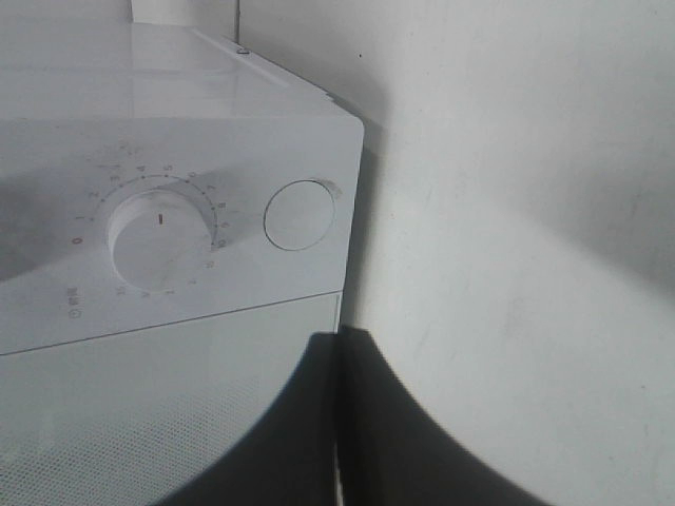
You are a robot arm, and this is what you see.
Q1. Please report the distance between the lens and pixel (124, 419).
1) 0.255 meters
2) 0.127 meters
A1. 1)

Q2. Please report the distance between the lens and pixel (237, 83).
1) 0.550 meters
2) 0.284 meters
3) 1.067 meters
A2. 2)

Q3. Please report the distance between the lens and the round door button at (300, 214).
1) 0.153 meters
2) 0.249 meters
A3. 2)

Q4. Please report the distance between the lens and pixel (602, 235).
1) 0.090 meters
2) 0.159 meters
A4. 2)

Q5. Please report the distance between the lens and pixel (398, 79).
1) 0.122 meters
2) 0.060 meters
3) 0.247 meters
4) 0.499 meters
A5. 3)

